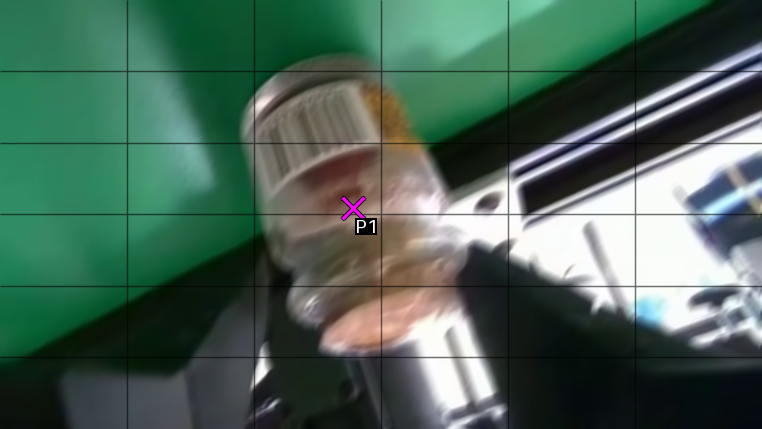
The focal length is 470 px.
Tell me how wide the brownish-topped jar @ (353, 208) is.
about 4.0 cm
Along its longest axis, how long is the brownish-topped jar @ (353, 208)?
about 6.8 cm
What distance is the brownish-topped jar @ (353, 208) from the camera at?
about 9.5 cm
